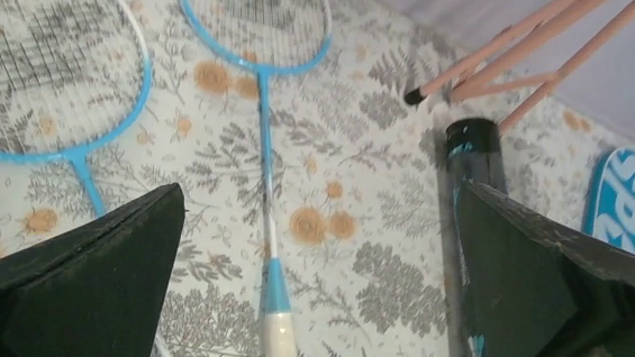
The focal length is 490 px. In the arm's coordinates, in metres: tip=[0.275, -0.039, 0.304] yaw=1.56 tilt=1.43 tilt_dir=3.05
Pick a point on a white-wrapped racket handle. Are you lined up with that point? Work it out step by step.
White-wrapped racket handle: pixel (280, 331)
Going straight down, the gripper lands at: (134, 324)
Offset right in the picture ≈ 0.111 m
Offset up in the picture ≈ 0.000 m
Picture right, in the arm's axes = (cos(yaw), sin(yaw)) = (cos(1.56), sin(1.56)) = (0.011, 1.000)
Picture up, in the arm's axes = (-sin(yaw), cos(yaw)) = (-1.000, 0.011)
Move = offset right × picture right + offset up × picture up = 0.111 × (0.011, 1.000) + 0.000 × (-1.000, 0.011) = (0.001, 0.111) m
New position = tip + move = (0.275, -0.039) + (0.001, 0.111) = (0.276, 0.072) m
Length of the move = √(0.001² + 0.111²) = 0.111 m
Lined up (within 0.02 m)? 0.111 ≥ 0.02, so no
